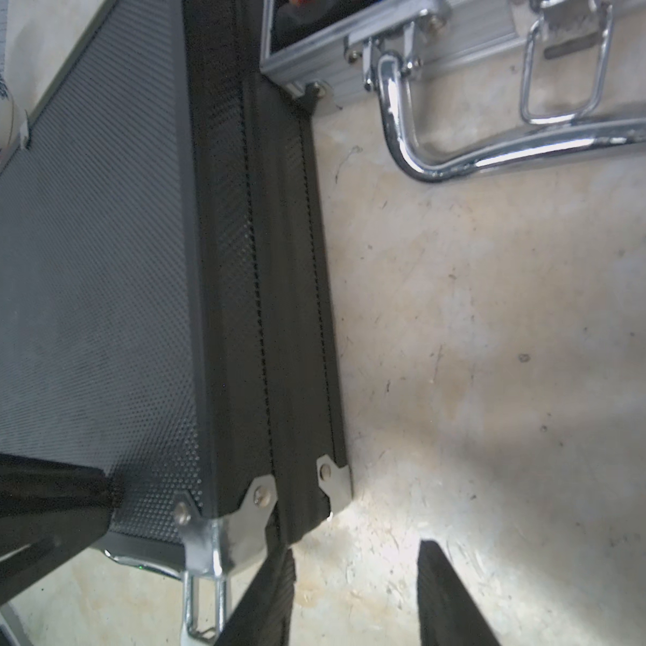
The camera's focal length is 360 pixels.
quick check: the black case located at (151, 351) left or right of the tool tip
My answer: left.
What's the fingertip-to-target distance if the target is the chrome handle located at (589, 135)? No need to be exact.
Something like 12 cm.
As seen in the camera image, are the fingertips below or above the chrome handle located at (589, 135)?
In the camera image, the fingertips are below the chrome handle located at (589, 135).
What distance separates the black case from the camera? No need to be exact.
I'd say 12 cm.
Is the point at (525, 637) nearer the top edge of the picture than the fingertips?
No.
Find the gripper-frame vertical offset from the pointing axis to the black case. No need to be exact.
Looks like 3 cm up.
